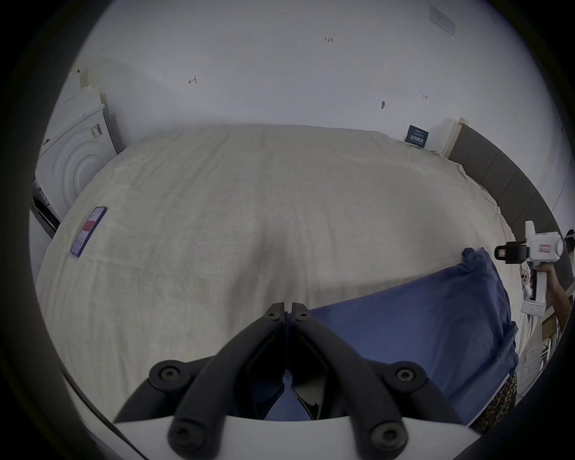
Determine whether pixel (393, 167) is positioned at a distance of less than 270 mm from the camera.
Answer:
no
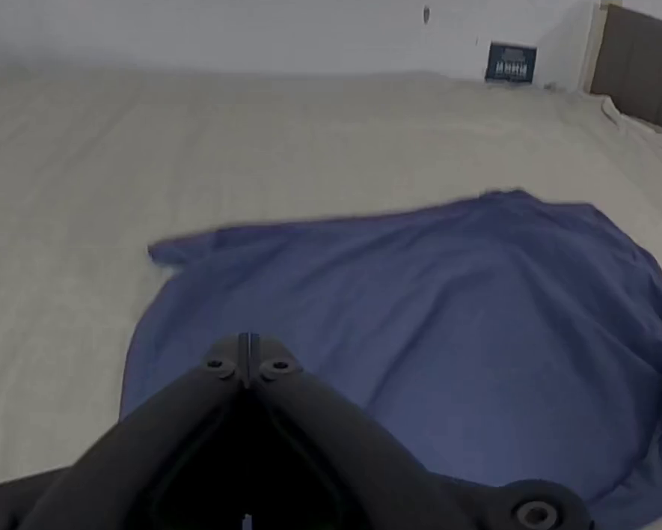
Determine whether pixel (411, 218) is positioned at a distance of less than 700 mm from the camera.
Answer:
yes
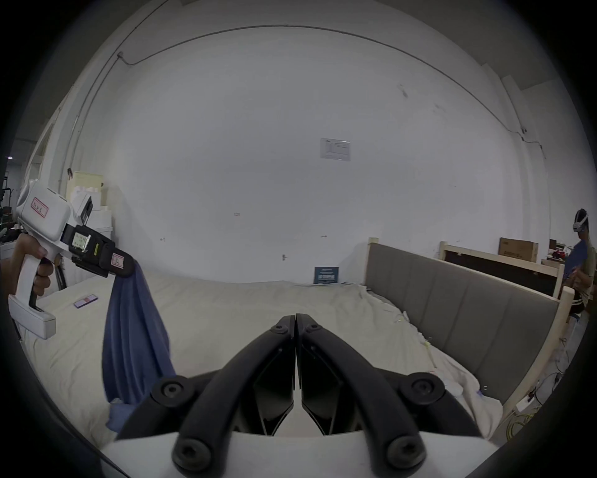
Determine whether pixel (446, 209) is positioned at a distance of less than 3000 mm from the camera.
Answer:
yes
